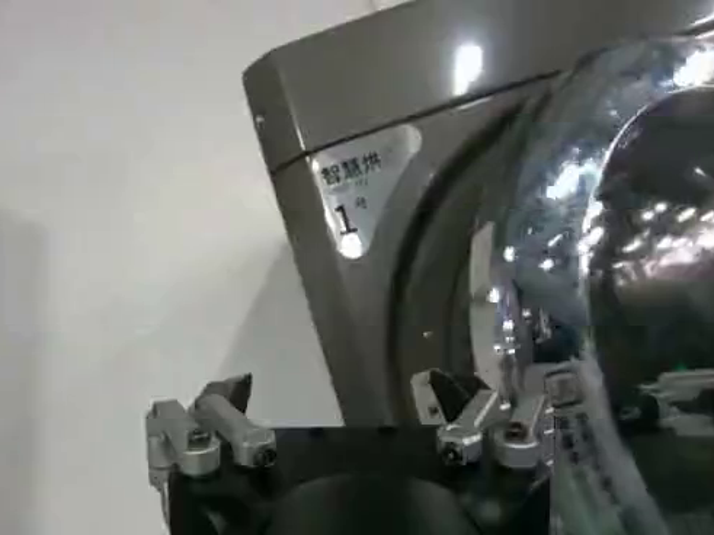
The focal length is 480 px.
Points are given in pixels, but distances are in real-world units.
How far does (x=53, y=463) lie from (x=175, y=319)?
447mm

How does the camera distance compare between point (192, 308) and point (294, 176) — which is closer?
point (294, 176)

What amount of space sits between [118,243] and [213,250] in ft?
0.81

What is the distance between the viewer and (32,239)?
118.1cm

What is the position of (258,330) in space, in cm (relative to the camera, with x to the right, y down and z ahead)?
(-24.8, 15.8, 118.5)

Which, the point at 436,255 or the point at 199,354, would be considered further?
the point at 199,354

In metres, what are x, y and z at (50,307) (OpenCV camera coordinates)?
(-0.776, 0.101, 1.156)

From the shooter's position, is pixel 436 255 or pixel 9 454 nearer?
pixel 436 255

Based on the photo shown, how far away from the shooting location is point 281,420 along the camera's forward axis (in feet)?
3.77

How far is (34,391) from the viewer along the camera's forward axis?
3.674 ft

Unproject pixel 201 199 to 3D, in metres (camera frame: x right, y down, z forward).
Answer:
(-0.407, -0.176, 1.229)

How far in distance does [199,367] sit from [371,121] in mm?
854

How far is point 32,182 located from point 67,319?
380 millimetres

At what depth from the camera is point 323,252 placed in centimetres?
50.6

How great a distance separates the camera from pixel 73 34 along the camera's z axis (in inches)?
50.46

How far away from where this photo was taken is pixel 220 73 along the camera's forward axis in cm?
129.1

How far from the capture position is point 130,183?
1.22 m

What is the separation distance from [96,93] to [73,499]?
1.04m

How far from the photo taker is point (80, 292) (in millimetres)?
1167

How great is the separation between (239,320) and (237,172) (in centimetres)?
38.9

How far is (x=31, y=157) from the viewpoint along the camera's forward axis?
3.989 ft
